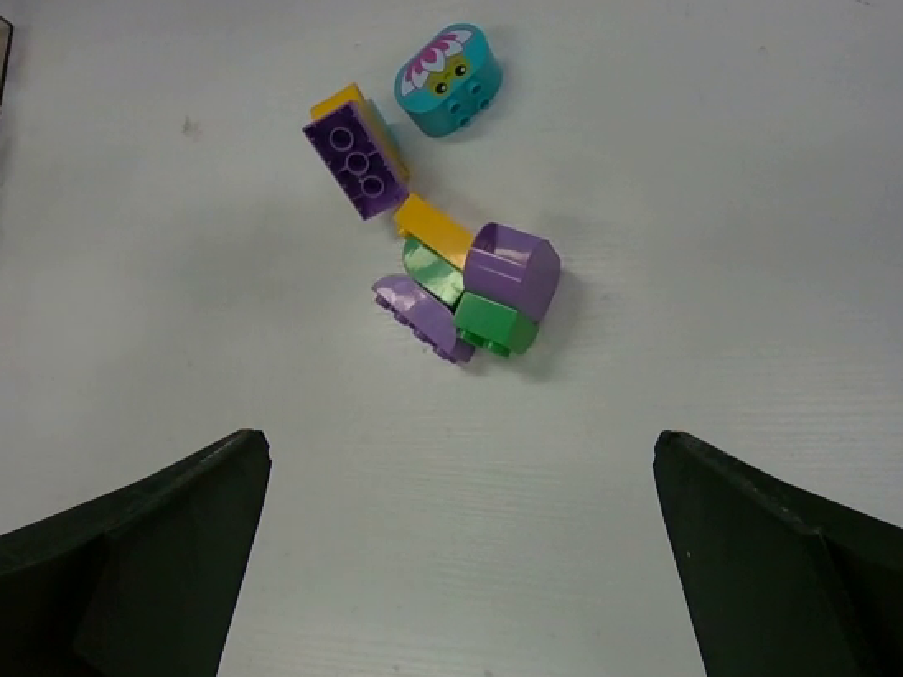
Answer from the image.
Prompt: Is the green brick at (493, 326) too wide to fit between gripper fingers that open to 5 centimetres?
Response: No.

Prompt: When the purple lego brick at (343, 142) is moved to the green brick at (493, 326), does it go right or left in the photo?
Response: Right.

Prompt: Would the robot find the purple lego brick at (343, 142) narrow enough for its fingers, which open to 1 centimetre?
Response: No.

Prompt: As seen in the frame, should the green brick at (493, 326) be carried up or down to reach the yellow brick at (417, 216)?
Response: Up.

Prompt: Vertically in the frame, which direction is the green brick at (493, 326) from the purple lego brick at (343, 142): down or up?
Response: Down.

